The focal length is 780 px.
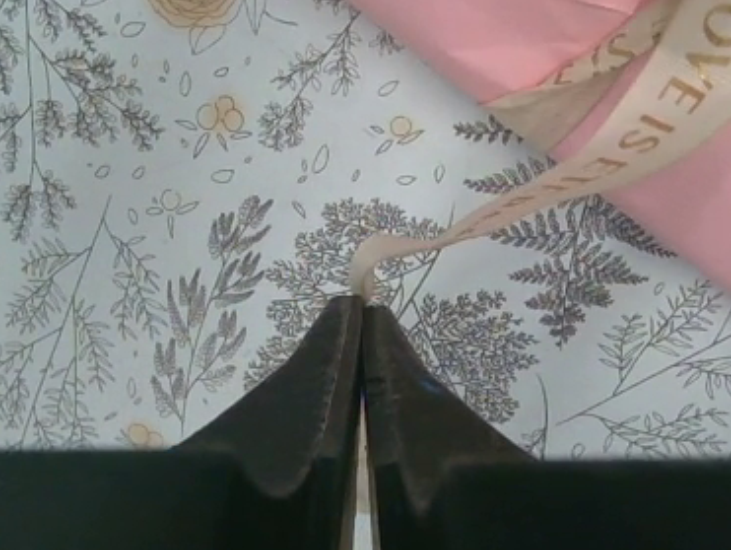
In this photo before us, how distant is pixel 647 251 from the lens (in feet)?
0.886

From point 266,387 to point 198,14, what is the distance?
20.9 cm

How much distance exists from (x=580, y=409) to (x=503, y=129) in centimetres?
11.0

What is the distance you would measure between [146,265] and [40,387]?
0.264ft

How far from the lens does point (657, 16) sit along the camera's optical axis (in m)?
0.179

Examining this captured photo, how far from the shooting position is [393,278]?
0.290 meters

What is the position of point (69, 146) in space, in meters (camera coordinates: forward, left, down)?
(0.298, 0.115, -0.050)

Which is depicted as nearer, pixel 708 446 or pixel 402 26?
pixel 402 26

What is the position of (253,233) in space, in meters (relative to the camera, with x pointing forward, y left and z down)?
(0.296, 0.043, -0.016)

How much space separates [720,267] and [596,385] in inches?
3.10

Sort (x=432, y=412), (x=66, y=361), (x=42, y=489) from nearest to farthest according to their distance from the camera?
(x=42, y=489) → (x=432, y=412) → (x=66, y=361)

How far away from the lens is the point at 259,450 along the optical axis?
8.0 cm

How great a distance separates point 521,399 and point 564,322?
0.035 metres

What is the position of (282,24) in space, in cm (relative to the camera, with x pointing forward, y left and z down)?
(26.8, 2.9, -8.8)

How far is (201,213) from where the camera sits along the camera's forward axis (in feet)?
0.975

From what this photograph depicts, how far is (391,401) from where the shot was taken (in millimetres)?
93

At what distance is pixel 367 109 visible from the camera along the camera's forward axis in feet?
0.894

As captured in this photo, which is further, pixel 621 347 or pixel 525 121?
pixel 621 347

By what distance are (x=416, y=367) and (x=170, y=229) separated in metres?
0.210

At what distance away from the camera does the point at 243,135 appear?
284 mm

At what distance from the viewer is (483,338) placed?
292mm

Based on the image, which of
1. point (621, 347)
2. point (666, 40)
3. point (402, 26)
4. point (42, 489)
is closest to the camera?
point (42, 489)

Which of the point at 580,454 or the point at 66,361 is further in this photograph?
the point at 66,361
